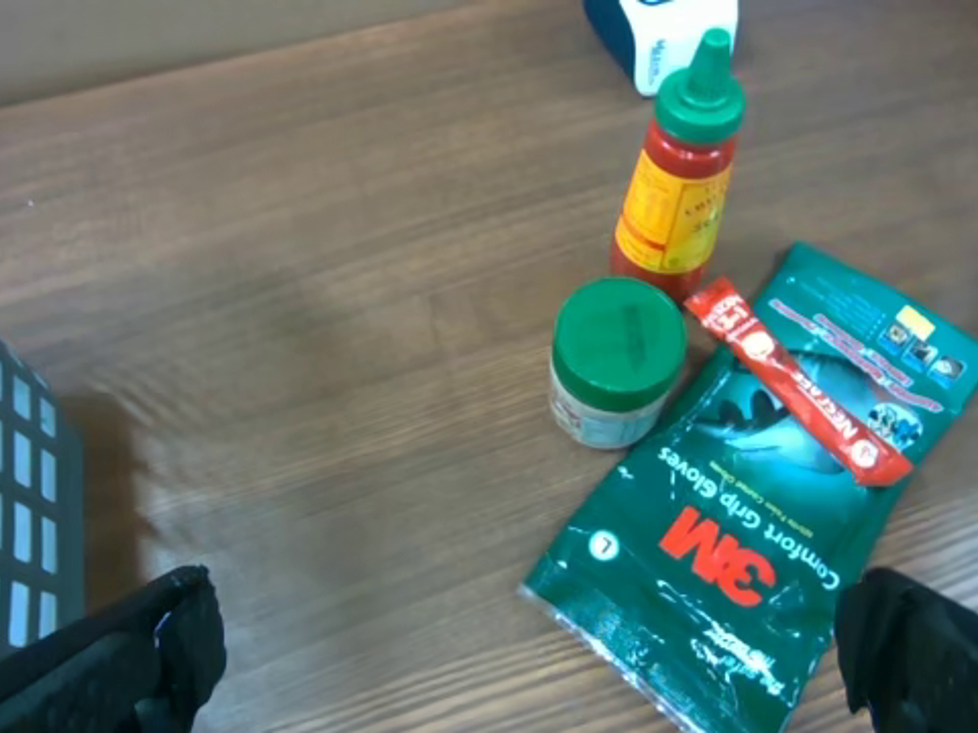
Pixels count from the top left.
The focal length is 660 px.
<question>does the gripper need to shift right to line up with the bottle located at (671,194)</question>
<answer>yes</answer>
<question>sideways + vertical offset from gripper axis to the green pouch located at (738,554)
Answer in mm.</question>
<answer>Move 104 mm to the right and 168 mm down.</answer>
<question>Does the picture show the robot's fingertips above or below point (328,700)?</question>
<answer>The robot's fingertips appear above point (328,700) in the picture.</answer>
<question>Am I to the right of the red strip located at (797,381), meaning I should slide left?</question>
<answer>no</answer>
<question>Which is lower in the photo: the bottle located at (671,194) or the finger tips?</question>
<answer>The finger tips are lower in the photo.</answer>
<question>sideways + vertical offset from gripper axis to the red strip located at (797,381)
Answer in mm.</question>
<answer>The in-plane displacement from the gripper axis to the red strip located at (797,381) amounts to 151 mm to the right and 106 mm down.</answer>
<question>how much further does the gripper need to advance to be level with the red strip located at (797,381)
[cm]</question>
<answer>The red strip located at (797,381): 27.4 cm.</answer>
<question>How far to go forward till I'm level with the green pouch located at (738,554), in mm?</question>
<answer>Approx. 197 mm.</answer>
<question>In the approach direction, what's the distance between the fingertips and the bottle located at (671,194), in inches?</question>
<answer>Approximately 10.7 in.</answer>
